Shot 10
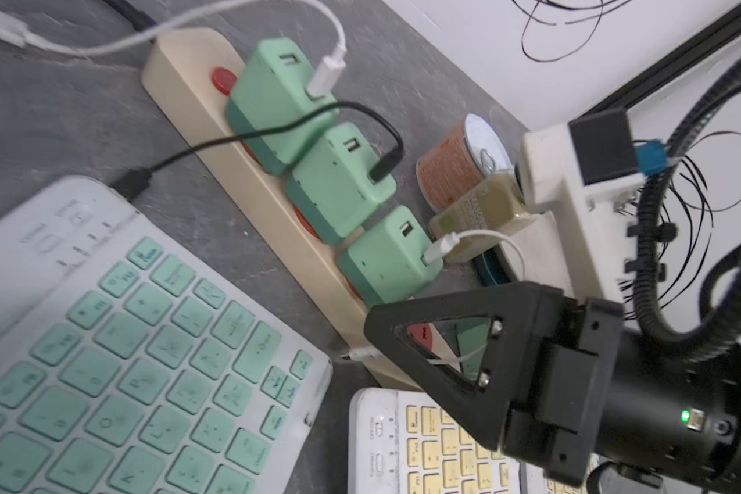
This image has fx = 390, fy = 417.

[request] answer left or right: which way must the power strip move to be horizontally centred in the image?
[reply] right
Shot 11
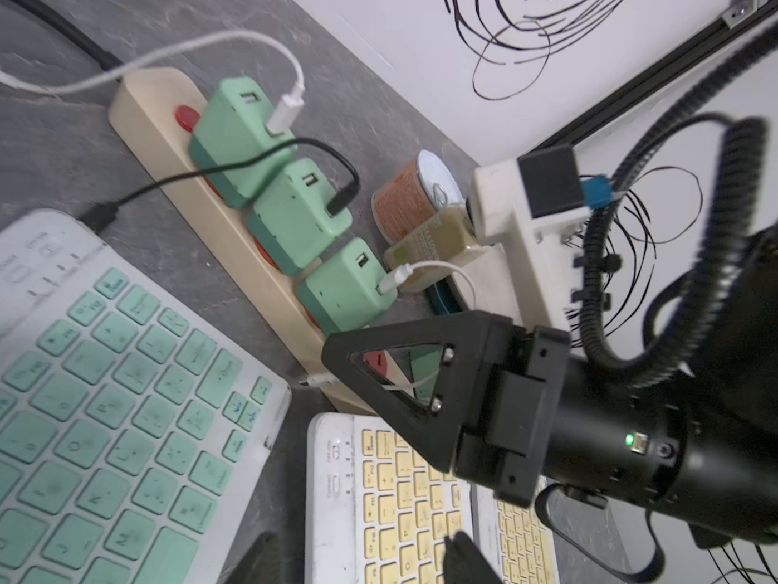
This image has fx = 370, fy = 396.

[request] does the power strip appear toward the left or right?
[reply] left
